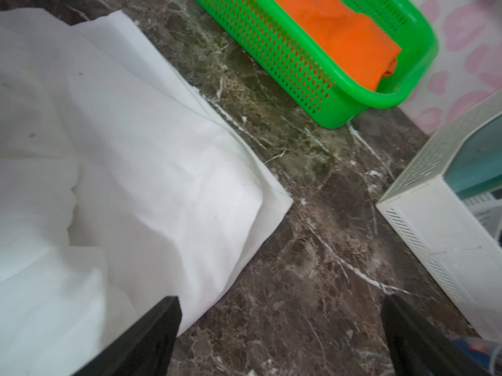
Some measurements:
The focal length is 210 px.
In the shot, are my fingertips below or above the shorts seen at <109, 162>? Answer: below
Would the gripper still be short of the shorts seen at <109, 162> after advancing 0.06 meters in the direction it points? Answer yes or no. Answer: yes
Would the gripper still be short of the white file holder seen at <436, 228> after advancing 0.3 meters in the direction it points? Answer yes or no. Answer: no
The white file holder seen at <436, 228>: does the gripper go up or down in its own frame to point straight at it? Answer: down
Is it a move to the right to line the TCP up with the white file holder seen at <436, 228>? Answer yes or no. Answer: yes
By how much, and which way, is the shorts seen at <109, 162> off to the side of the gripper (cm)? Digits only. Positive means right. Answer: -16.0
